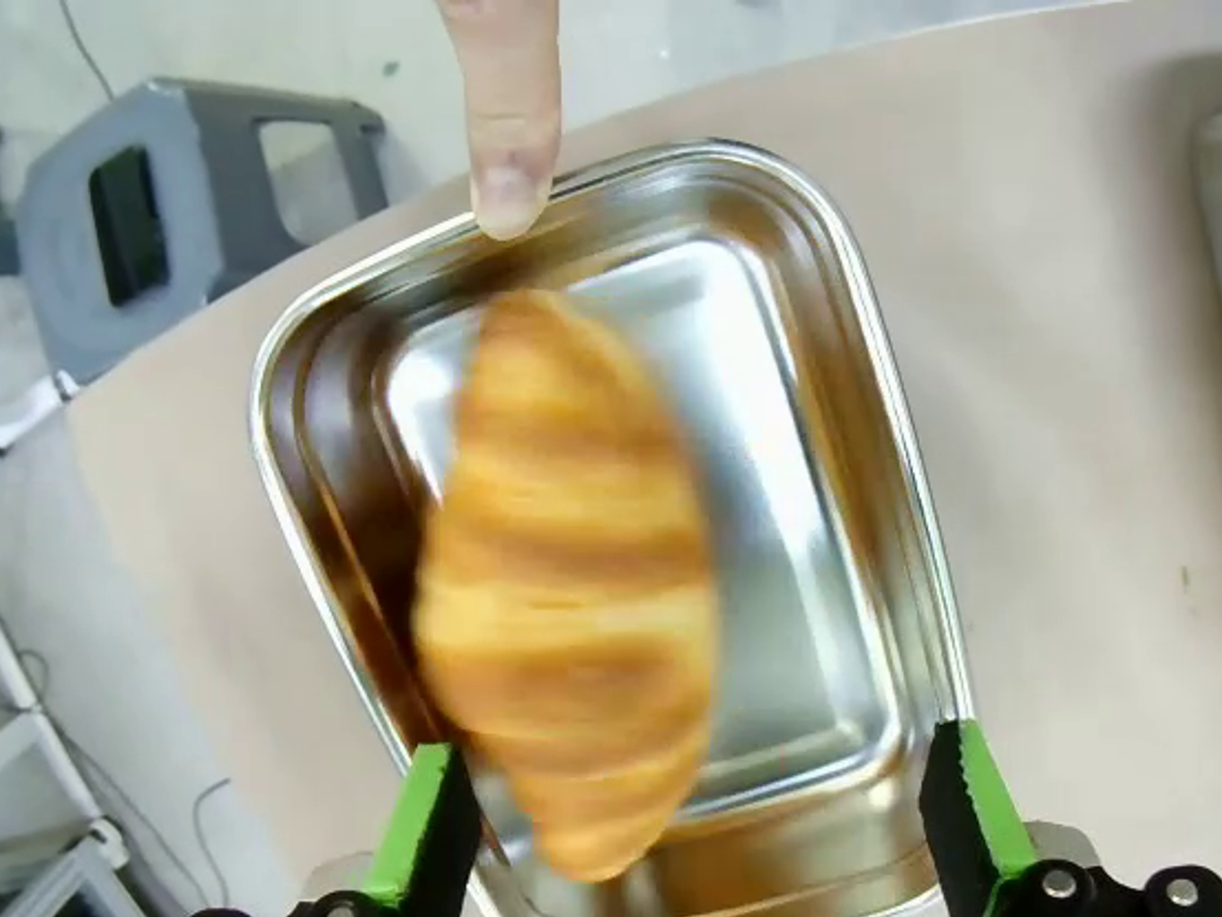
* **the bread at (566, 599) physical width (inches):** 2.5
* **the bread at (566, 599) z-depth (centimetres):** 15.6
